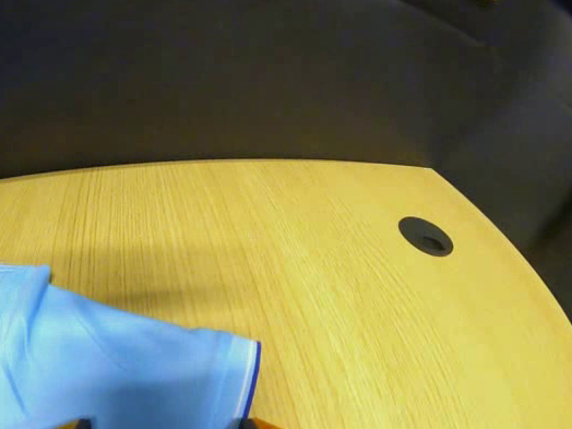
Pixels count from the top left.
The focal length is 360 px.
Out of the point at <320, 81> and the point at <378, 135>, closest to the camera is the point at <320, 81>.
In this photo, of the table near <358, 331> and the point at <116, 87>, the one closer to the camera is the table near <358, 331>.
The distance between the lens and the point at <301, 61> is 11 inches.
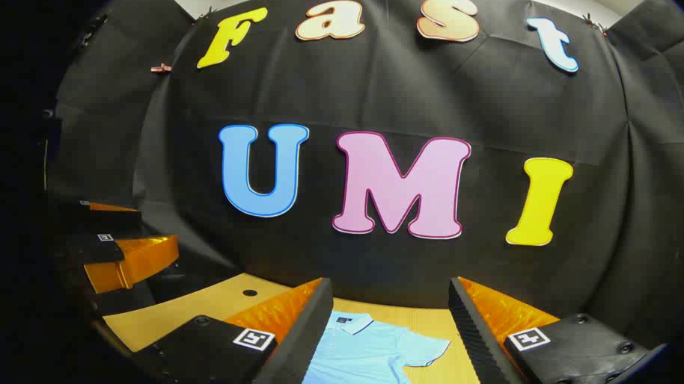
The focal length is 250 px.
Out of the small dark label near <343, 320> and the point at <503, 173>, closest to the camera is the point at <503, 173>.
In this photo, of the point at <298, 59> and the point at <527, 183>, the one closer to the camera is the point at <527, 183>.
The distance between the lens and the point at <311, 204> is 27 inches.
